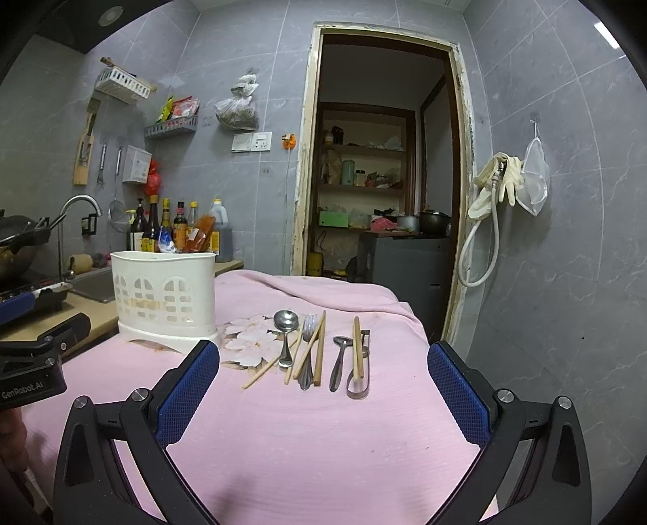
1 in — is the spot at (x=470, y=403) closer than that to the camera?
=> no
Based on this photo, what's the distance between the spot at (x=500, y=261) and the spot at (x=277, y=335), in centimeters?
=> approximately 92.8 cm
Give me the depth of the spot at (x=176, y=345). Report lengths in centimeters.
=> approximately 28.2 cm
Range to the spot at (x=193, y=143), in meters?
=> approximately 0.937 m
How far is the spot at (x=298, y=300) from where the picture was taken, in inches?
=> approximately 21.2 in
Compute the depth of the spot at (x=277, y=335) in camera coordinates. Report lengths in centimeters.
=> approximately 37.8 cm
